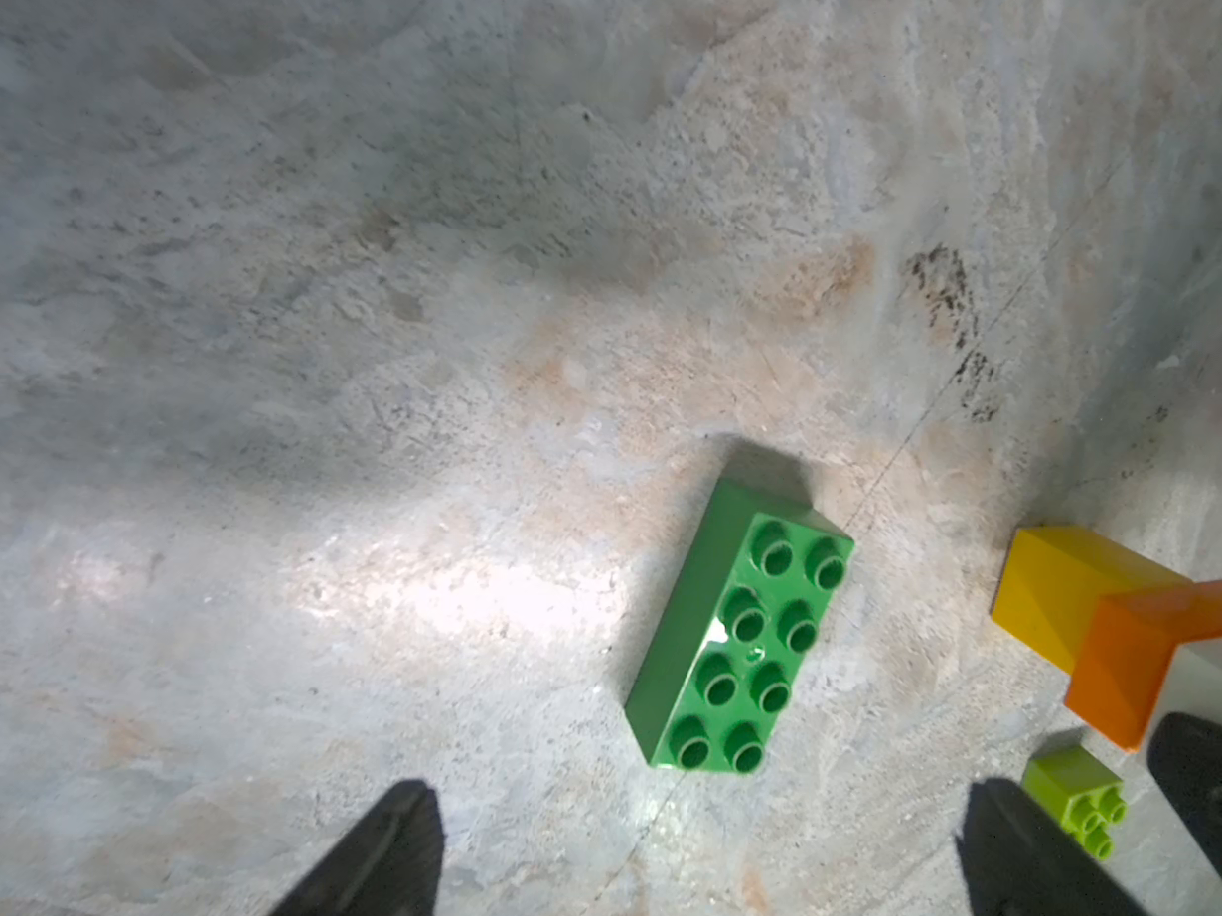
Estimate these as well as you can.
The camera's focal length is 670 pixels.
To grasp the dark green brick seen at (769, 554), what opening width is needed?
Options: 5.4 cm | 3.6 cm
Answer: 3.6 cm
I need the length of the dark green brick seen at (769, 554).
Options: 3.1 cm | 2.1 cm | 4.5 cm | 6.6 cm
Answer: 6.6 cm
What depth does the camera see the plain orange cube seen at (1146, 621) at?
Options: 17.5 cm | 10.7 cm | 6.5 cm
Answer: 17.5 cm
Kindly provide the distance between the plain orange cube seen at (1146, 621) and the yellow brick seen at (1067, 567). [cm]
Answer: 2.9 cm
